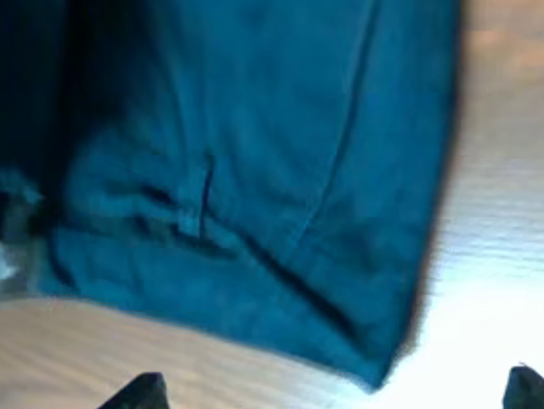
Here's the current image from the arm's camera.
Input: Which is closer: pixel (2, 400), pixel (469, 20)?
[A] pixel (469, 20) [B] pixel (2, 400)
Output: A
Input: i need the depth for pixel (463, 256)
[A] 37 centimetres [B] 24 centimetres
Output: B
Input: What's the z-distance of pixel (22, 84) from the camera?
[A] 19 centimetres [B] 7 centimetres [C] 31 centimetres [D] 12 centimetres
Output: C
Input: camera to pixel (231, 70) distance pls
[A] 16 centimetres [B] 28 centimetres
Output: B
